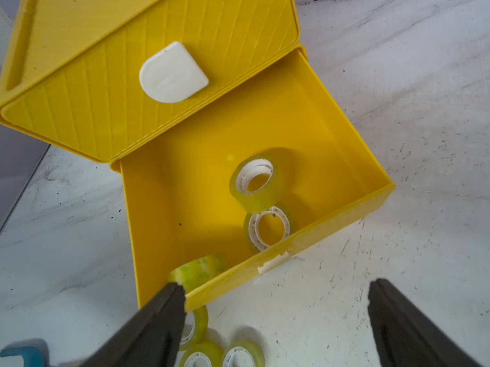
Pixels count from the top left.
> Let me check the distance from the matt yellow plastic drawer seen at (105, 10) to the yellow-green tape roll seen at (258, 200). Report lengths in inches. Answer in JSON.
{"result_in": 6.2}
